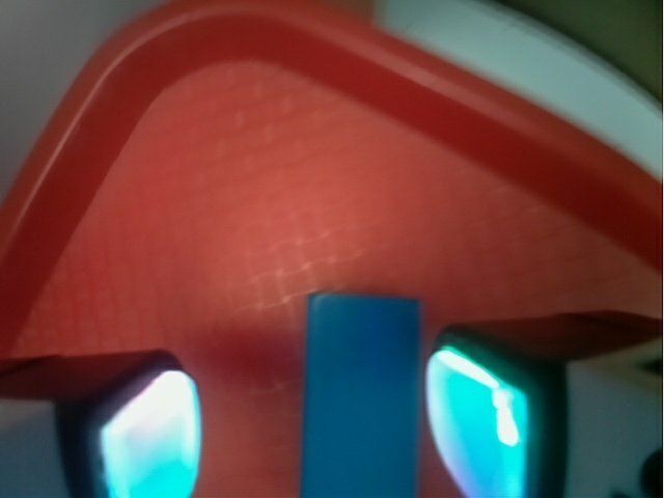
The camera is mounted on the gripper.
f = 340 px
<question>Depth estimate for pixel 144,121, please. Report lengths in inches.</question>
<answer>4.7 in.</answer>
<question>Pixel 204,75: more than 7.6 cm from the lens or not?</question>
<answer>Yes.</answer>
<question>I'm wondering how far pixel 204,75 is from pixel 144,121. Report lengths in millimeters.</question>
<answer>27 mm.</answer>
